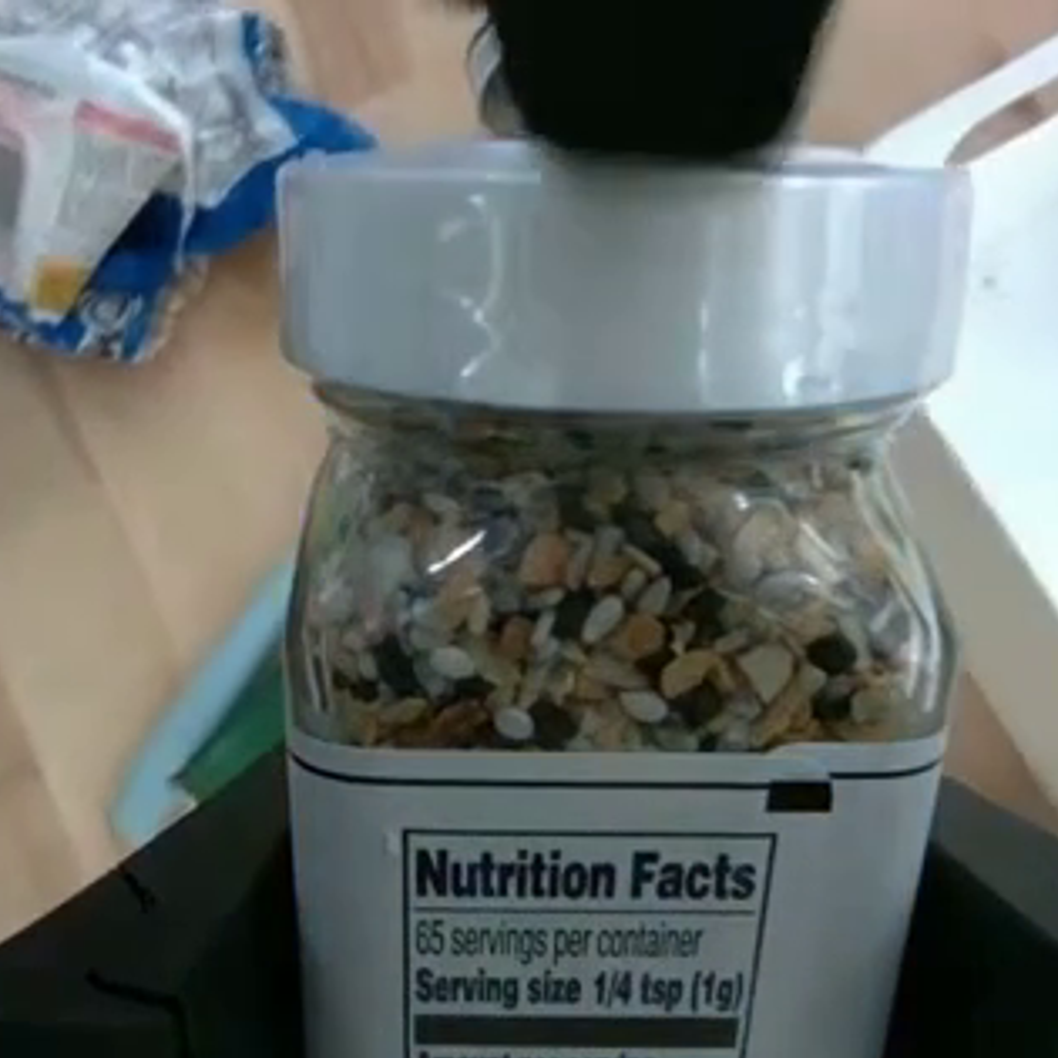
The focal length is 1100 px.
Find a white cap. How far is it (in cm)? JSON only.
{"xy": [512, 280], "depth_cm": 5.5}
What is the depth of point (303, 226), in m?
0.060
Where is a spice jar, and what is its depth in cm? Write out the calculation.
Position in the image: (616, 639)
Endpoints: (290, 676), (948, 676)
Size in pixels = 948 - 290 = 658 px
Actual size ≈ 4.0 cm
Depth = focal length · actual size / size in pixels = 1100 · 4.0 / 658 = 6.7 cm
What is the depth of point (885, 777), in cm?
6.5
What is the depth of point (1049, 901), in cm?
7.1
